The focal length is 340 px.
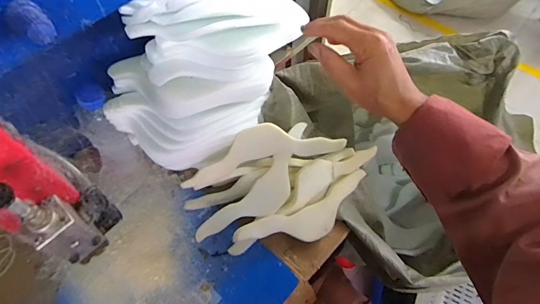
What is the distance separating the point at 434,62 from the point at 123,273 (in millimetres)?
639

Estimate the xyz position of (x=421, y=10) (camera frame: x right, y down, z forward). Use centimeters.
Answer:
(77.9, -72.7, 177.0)

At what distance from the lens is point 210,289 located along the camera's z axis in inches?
21.87

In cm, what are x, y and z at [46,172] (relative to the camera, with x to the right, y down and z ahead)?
(-18.4, 1.7, 28.3)

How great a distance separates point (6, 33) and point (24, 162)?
0.661 feet

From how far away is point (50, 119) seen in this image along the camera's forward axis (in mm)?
604

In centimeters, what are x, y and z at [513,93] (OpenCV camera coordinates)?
(116.1, -27.7, 164.7)

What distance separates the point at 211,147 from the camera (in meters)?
0.559

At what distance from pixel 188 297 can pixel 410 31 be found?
178.3 cm

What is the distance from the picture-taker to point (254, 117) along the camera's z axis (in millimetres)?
583

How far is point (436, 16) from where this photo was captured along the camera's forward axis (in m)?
1.766

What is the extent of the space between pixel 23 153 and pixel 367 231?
1.724 feet

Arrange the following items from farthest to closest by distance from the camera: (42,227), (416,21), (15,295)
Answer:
(416,21)
(15,295)
(42,227)

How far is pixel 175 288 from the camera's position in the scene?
1.823 ft

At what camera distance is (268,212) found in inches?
22.04

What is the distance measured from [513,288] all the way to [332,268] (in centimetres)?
36.8

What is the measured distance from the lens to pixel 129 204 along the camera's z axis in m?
0.625

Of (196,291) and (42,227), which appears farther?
(196,291)

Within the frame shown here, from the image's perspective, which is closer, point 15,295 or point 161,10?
point 161,10

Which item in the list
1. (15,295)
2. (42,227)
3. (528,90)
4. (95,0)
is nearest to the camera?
(42,227)

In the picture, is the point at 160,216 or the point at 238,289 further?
the point at 160,216

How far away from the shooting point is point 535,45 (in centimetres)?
173.1

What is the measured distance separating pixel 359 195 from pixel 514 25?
1.643 meters
